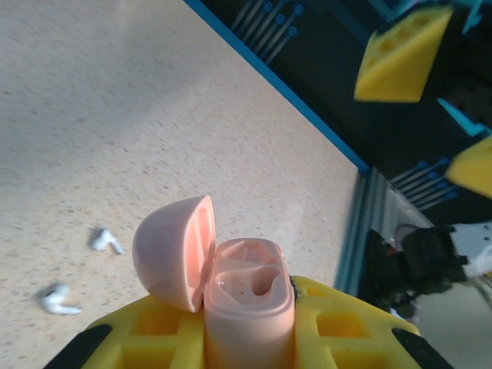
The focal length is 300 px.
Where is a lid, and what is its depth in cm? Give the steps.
Position in the image: (174, 238)
Edge pixels: (174, 203), (174, 306)
Size in pixels = 306 − 203 = 103 px
True size ≈ 2.6 cm
Distance from the camera = focal length × true size / size in pixels = 300 × 2.6 / 103 = 7.6 cm
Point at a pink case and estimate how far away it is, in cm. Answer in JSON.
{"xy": [241, 282], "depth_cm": 7.8}
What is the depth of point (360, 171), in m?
0.710
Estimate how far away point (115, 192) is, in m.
0.339
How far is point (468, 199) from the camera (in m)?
0.695
